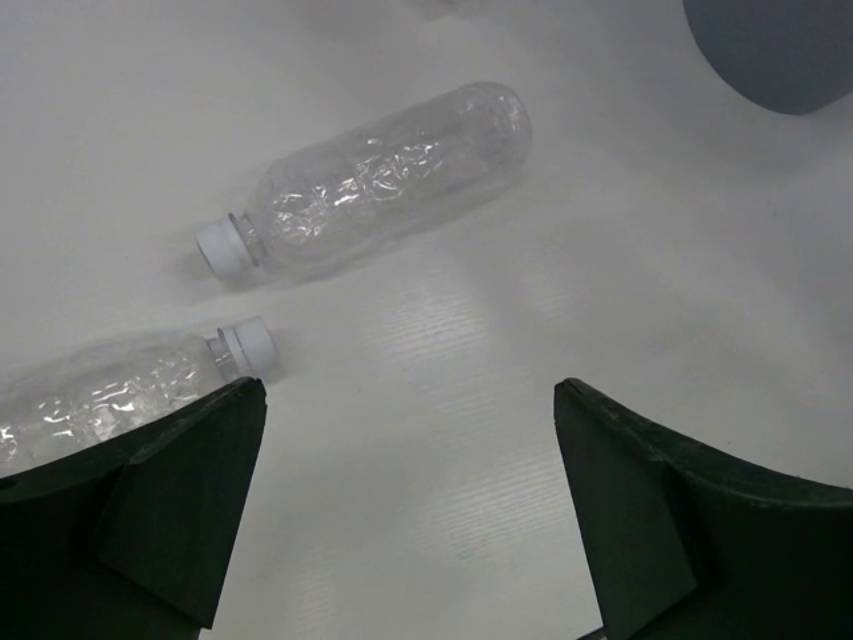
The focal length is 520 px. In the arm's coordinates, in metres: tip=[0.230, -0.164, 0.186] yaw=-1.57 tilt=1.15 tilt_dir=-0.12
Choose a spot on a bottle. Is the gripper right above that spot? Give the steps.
Bottle: at (351, 192)
Where the gripper would land: (343, 421)
Gap right in the picture ≈ -0.008 m
Gap up in the picture ≈ 0.117 m
Picture right, in the arm's axes = (cos(yaw), sin(yaw)) = (cos(-1.57), sin(-1.57)) = (0.001, -1.000)
Picture up, in the arm's axes = (-sin(yaw), cos(yaw)) = (1.000, 0.001)
Move = gap right × picture right + gap up × picture up = -0.008 × (0.001, -1.000) + 0.117 × (1.000, 0.001) = (0.117, 0.008) m
Goal = tip + move = (0.230, -0.164) + (0.117, 0.008) = (0.347, -0.156) m
Length of the move = √(0.117² + 0.008²) = 0.117 m
Lined up (within 0.02 m)? 0.117 ≥ 0.02, so no
